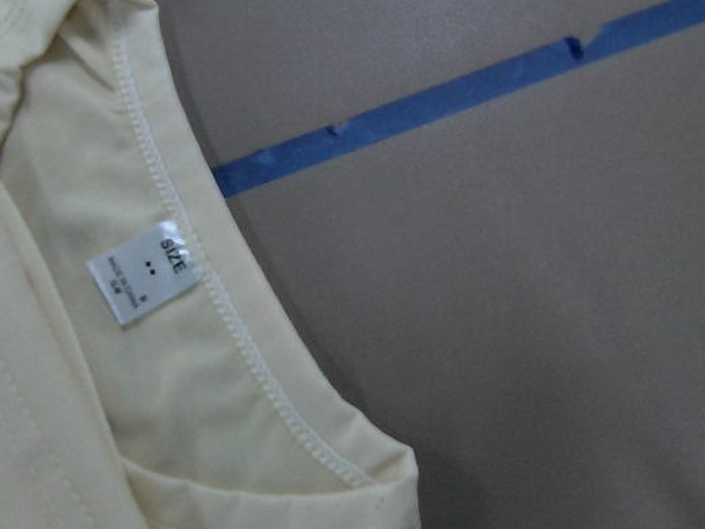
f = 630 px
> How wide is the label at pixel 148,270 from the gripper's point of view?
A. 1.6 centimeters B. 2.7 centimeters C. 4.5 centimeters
B
